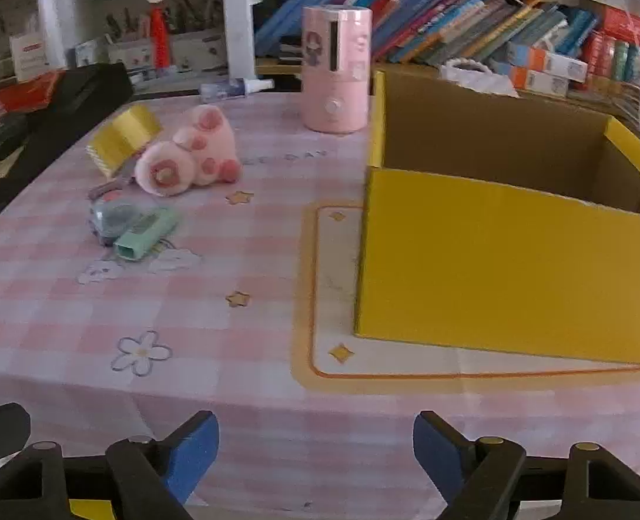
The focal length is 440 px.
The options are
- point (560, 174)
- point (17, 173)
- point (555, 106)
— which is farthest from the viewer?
point (17, 173)

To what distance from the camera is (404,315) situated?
0.843 feet

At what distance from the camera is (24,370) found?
24.6 cm

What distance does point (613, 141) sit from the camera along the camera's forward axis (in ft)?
1.117

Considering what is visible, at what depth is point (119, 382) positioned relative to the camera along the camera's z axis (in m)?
0.243

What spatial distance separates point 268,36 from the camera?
2.367 feet

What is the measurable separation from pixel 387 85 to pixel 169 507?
1.251 feet

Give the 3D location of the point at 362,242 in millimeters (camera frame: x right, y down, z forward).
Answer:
(22, -9, 232)

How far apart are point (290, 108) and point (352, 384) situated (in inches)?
19.26

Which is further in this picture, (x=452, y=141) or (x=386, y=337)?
(x=452, y=141)

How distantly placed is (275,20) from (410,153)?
47.1 centimetres

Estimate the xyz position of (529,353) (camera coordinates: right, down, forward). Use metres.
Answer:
(0.138, 0.058, 0.262)

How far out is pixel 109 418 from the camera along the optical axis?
25.4cm

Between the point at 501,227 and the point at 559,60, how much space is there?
2.156ft

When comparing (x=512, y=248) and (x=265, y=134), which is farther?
(x=265, y=134)

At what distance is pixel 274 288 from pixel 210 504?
0.205 metres

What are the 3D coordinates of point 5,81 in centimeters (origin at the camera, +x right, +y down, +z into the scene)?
(-73.8, -45.5, 79.0)

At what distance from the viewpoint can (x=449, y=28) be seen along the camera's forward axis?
0.692 meters

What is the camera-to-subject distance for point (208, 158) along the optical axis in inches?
16.22

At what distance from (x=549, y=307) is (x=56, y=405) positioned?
32.7cm

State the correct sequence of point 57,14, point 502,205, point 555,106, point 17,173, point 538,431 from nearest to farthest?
point 502,205
point 538,431
point 555,106
point 17,173
point 57,14

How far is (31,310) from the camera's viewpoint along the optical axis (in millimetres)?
291

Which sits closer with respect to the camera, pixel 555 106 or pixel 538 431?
pixel 538 431
